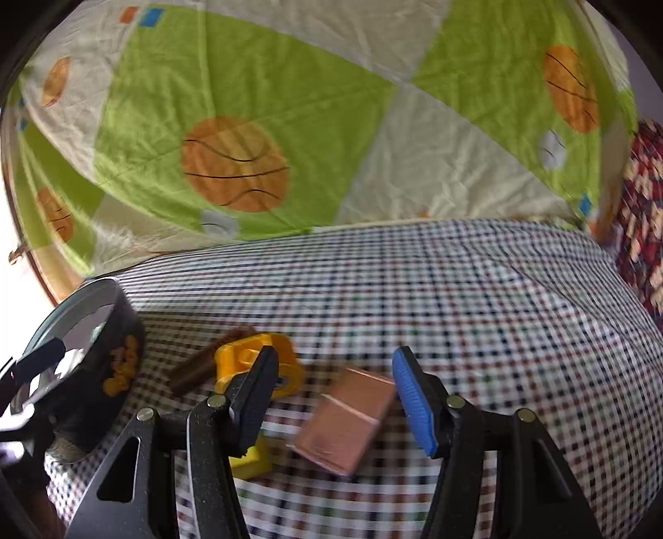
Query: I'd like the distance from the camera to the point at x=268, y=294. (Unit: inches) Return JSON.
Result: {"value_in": 11.1}
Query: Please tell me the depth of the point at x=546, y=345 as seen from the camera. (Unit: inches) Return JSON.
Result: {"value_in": 6.5}
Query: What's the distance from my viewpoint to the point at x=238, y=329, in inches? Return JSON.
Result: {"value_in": 8.7}
